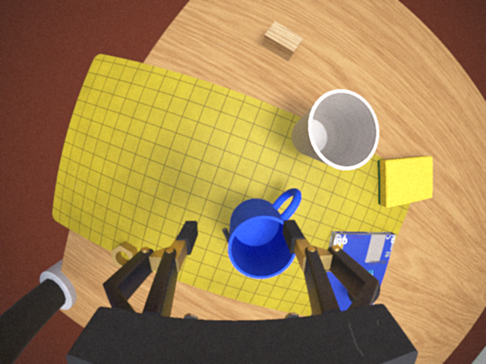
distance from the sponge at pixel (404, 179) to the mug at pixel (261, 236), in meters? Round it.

About 0.24 meters, straight-line.

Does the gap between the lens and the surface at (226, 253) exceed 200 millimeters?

Yes.

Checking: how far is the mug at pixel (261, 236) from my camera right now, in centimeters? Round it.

32 centimeters from the camera.

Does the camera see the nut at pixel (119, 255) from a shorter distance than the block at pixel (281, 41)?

No.

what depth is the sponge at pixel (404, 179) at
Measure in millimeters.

Looks like 299 millimeters.

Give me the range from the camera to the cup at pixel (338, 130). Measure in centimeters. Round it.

Somewhere near 28 centimeters.

